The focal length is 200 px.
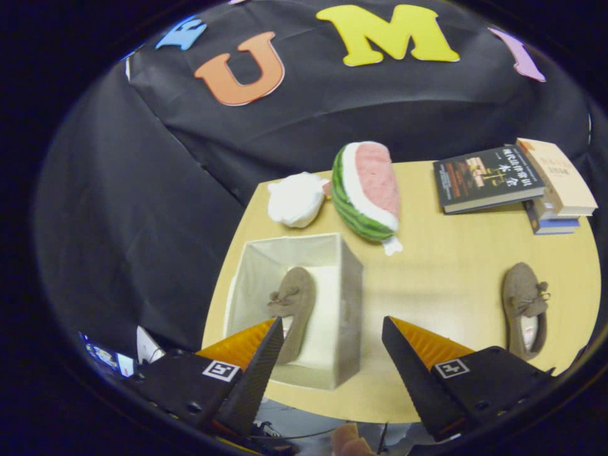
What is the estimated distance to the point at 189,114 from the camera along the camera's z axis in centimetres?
59.3

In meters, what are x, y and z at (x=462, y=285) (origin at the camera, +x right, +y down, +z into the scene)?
(0.301, 0.130, 0.293)

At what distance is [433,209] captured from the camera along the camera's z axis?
41.6 cm

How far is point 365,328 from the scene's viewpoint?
341 mm

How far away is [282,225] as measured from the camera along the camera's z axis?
62.1cm

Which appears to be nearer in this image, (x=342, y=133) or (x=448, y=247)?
(x=448, y=247)

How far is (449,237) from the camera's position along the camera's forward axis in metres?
0.36

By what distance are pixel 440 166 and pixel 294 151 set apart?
0.52m

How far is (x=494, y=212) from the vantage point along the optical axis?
12.65 inches

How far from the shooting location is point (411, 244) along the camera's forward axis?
1.311 feet

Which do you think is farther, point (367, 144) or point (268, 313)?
point (367, 144)

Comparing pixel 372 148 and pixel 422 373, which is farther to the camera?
pixel 372 148

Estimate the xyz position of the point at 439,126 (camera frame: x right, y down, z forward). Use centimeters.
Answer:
(41.4, -38.3, 46.9)

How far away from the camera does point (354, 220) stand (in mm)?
394

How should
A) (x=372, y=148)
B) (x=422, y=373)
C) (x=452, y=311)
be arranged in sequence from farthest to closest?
(x=372, y=148), (x=452, y=311), (x=422, y=373)

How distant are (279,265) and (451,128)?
70.7cm

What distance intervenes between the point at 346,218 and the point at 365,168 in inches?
5.09

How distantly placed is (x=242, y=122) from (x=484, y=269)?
88.4cm

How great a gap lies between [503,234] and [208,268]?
1.17 m

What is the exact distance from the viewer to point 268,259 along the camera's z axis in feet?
1.44

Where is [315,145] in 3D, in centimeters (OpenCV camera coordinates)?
(3.0, -34.4, 68.6)

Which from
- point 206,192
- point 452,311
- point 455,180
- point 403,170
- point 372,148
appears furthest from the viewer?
point 206,192

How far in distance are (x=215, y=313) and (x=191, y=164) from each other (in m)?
0.73
